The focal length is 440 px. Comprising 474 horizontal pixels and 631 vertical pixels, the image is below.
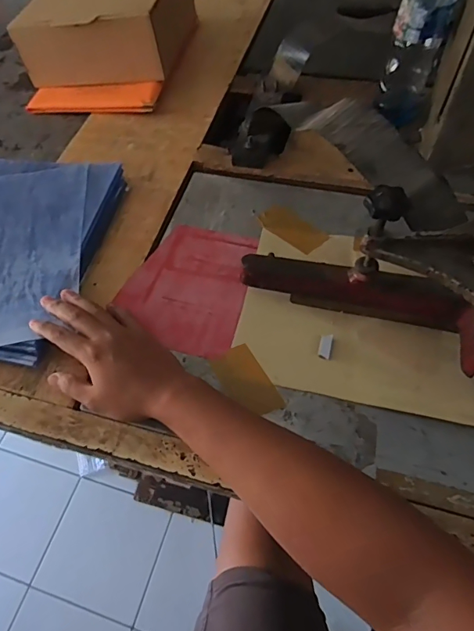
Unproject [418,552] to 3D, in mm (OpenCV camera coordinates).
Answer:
(123, 163, 304)

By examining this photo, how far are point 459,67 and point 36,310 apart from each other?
576 mm

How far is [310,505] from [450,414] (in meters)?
0.191

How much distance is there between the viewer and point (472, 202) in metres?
0.625

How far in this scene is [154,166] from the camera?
689mm

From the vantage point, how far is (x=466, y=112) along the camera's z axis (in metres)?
0.582

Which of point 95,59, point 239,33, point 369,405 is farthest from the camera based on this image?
point 239,33

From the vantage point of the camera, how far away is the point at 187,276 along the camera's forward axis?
55.8 centimetres

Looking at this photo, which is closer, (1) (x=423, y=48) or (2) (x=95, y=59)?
(1) (x=423, y=48)

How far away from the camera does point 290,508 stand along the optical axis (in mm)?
346

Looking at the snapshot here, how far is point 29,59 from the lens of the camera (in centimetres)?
76.9

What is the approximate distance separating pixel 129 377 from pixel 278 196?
13.88 inches

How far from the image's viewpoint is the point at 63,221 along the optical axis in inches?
22.59

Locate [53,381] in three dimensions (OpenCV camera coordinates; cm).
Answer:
(-19.7, 7.1, 45.7)

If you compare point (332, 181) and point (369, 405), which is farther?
point (332, 181)

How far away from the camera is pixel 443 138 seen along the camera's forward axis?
61.9 centimetres

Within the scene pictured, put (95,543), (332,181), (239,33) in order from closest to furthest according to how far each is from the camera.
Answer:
(332,181), (239,33), (95,543)

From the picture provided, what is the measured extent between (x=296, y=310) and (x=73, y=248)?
28.5cm

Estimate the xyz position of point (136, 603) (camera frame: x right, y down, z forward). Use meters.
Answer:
(-0.267, 0.759, 1.116)

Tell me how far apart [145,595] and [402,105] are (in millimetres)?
1252

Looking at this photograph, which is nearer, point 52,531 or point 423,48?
point 423,48

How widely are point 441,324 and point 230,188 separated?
0.338 m

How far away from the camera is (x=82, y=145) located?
0.726 m
